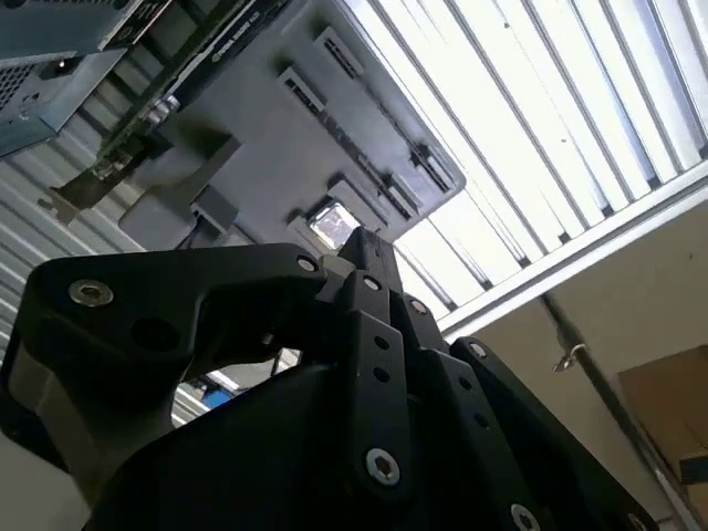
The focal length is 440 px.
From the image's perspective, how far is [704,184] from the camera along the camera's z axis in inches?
14.03

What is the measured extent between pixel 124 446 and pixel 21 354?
0.024m

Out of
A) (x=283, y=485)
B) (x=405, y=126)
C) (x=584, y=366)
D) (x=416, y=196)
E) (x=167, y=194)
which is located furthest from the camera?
(x=584, y=366)

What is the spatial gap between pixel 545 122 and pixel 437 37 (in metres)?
0.106

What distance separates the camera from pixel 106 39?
0.253 metres

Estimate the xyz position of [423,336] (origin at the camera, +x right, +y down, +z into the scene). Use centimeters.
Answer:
(1.8, 1.8, 11.0)

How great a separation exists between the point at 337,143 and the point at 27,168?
0.846ft

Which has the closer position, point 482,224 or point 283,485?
point 283,485

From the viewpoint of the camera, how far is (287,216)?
367mm

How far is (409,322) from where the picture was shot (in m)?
0.114

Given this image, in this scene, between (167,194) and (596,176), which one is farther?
(596,176)

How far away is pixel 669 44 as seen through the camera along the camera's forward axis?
0.996 ft

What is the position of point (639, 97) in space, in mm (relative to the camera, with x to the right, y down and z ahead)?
(214, -124, 322)

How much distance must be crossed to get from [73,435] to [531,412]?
0.087m

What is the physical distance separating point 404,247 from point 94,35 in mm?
266

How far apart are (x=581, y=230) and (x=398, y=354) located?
1.145 ft

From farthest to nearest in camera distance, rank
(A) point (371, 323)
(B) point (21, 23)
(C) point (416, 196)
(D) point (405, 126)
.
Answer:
(C) point (416, 196), (D) point (405, 126), (B) point (21, 23), (A) point (371, 323)

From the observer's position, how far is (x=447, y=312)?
429mm

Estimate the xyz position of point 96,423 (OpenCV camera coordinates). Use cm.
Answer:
(-3.8, 2.3, 6.4)

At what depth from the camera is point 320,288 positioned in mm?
111

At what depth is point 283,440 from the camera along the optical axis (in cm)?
6.8

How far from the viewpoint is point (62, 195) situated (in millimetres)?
237
